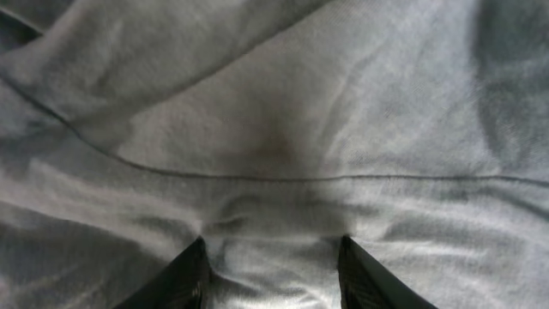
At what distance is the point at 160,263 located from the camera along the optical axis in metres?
0.10

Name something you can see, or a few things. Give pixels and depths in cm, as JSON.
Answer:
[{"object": "cloth", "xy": [274, 129], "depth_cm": 8.9}]

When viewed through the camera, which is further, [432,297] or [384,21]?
[432,297]

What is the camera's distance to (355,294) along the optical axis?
7.7 centimetres

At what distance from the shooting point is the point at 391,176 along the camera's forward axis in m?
0.09

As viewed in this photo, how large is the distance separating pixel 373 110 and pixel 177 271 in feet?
0.24

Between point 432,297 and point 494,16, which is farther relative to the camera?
point 432,297

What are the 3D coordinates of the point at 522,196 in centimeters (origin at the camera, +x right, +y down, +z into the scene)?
(8.5, 1.4, 9.5)

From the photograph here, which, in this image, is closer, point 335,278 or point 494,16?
point 494,16

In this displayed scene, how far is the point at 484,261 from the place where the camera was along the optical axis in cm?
10.1

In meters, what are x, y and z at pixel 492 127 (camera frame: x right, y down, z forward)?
(0.071, -0.009, 0.089)

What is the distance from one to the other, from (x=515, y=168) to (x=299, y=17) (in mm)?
87

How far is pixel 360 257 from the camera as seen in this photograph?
0.08m

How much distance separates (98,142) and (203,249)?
1.94 inches

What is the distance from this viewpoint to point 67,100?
3.44 inches

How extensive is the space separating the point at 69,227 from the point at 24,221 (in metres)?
0.02

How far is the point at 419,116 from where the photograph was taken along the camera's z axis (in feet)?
0.29

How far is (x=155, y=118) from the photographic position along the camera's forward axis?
0.09 meters
